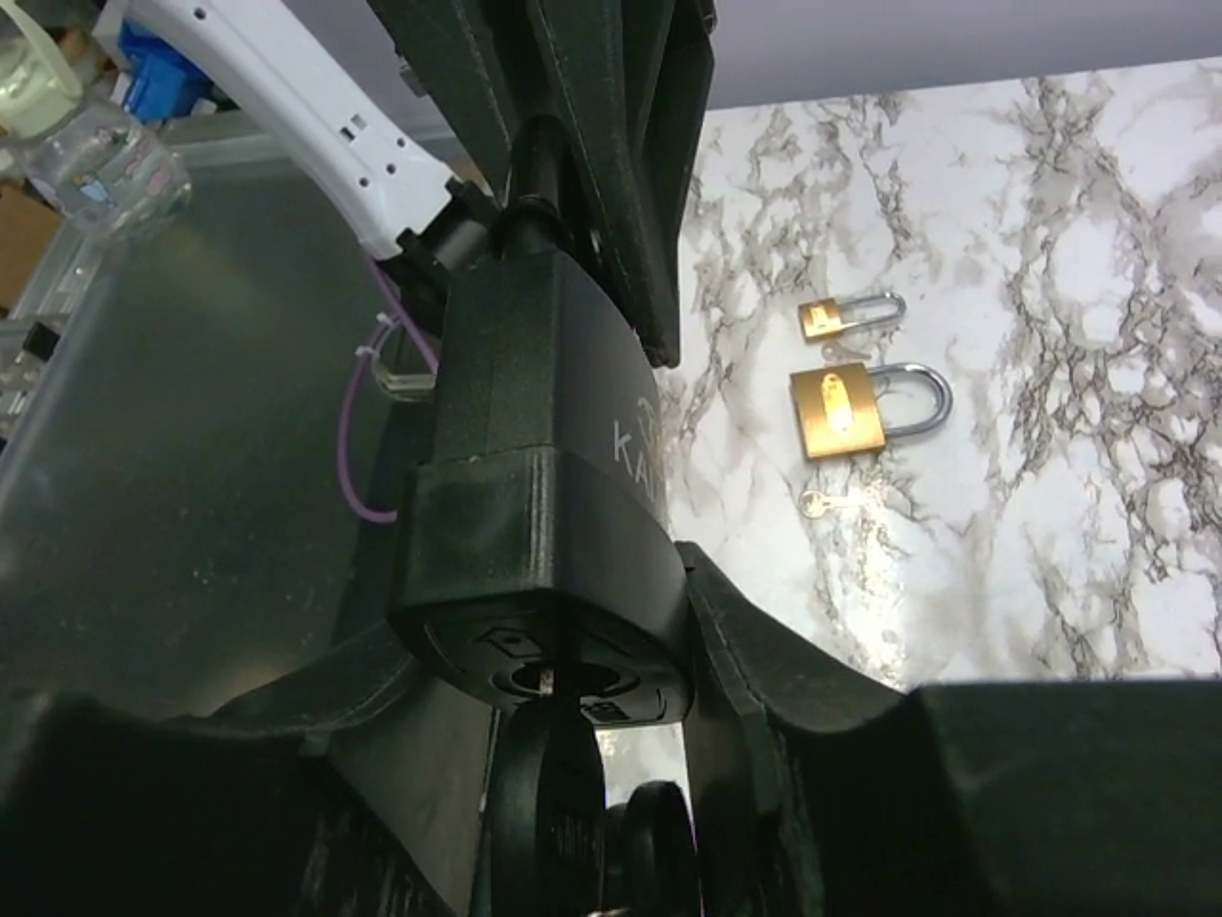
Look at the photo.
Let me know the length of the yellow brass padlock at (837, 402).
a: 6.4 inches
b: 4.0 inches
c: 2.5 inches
b

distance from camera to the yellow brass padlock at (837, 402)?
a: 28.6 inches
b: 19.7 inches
b

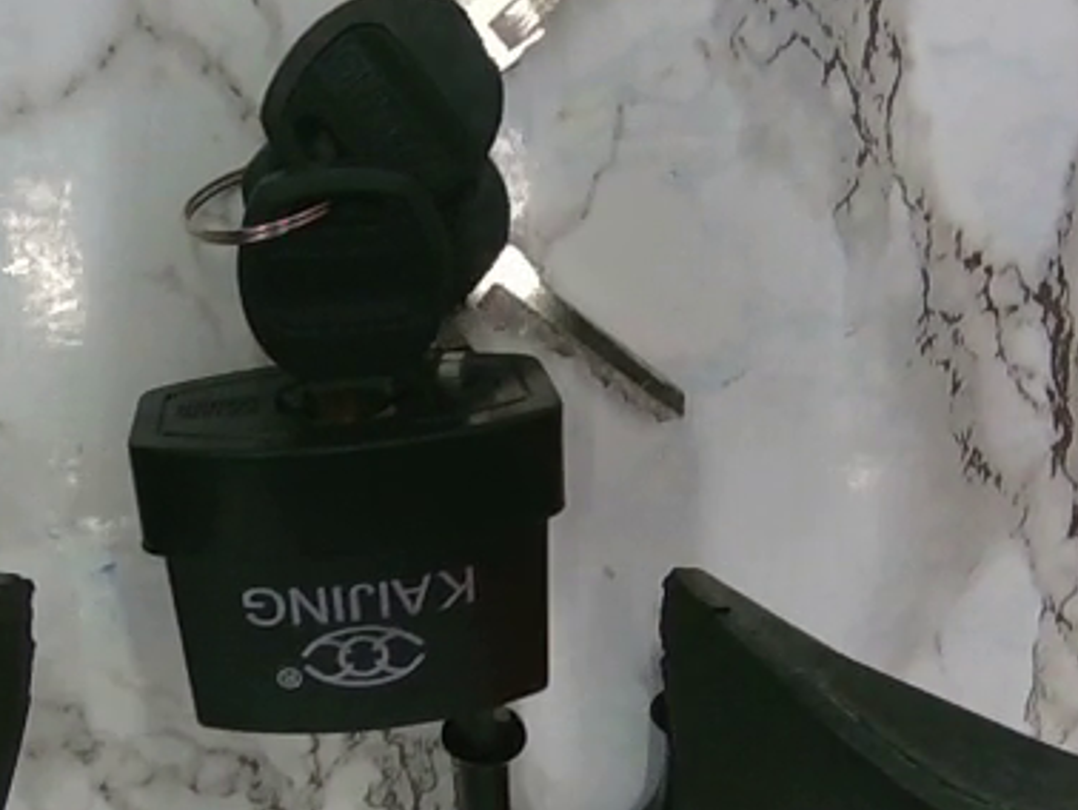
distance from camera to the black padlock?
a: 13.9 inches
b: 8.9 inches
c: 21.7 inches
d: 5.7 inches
d

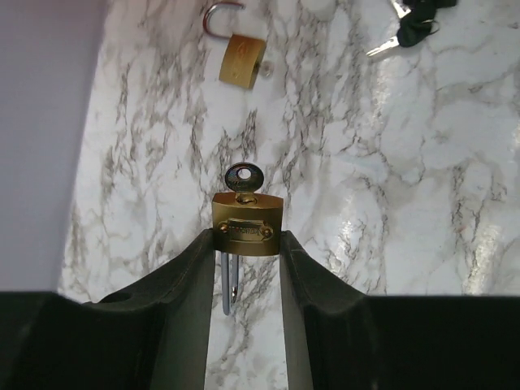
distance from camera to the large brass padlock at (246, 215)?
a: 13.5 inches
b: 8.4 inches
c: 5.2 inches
c

